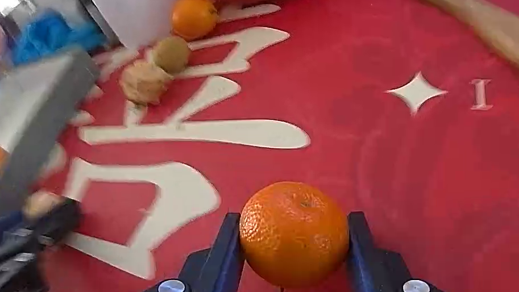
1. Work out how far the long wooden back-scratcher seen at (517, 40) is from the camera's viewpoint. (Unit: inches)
6.0
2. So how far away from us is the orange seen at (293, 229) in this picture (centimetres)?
10.0
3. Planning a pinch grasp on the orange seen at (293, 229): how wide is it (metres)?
0.033
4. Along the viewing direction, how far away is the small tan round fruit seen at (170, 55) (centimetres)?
22.2
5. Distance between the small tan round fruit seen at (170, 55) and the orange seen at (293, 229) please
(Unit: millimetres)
169
